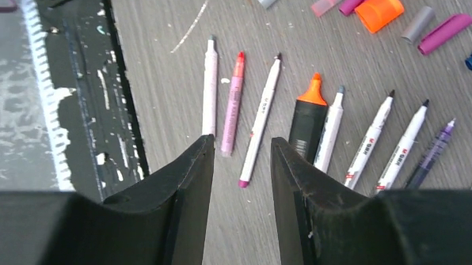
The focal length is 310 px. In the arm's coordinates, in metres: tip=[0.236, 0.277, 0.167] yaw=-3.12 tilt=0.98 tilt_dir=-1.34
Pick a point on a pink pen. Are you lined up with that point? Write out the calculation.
Pink pen: at (237, 81)
Going straight down, the gripper lands at: (292, 136)
Offset right in the picture ≈ -0.053 m
Offset up in the picture ≈ 0.053 m
Picture right, in the arm's axes = (cos(yaw), sin(yaw)) = (cos(-3.12), sin(-3.12)) = (-1.000, -0.022)
Picture up, in the arm's axes = (-sin(yaw), cos(yaw)) = (0.022, -1.000)
Move = offset right * picture right + offset up * picture up = -0.053 * (-1.000, -0.022) + 0.053 * (0.022, -1.000) = (0.054, -0.052) m
New position = tip + move = (0.236, 0.277) + (0.054, -0.052) = (0.290, 0.225) m
Length of the move = sqrt(0.054^2 + (-0.052)^2) = 0.075 m
Lined up (within 0.02 m)? 0.075 >= 0.02, so no
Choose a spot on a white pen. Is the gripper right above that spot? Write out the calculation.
White pen: at (264, 105)
Going straight down, the gripper lands at: (292, 136)
Offset right in the picture ≈ -0.024 m
Offset up in the picture ≈ 0.030 m
Picture right, in the arm's axes = (cos(yaw), sin(yaw)) = (cos(-3.12), sin(-3.12)) = (-1.000, -0.022)
Picture up, in the arm's axes = (-sin(yaw), cos(yaw)) = (0.022, -1.000)
Move = offset right * picture right + offset up * picture up = -0.024 * (-1.000, -0.022) + 0.030 * (0.022, -1.000) = (0.025, -0.029) m
New position = tip + move = (0.236, 0.277) + (0.025, -0.029) = (0.261, 0.248) m
Length of the move = sqrt(0.025^2 + (-0.029)^2) = 0.038 m
Lined up (within 0.02 m)? 0.038 >= 0.02, so no
